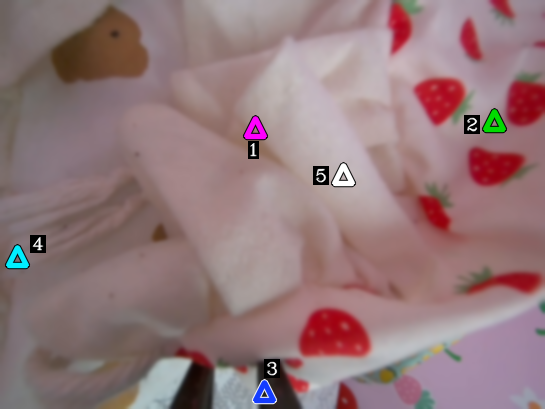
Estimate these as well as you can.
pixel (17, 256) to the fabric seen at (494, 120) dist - 7.0 inches
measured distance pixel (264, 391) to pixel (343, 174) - 2.5 inches
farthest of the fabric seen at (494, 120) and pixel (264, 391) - the fabric seen at (494, 120)
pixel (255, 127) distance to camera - 3.0 inches
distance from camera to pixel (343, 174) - 3.1 inches
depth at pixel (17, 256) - 2.6 inches
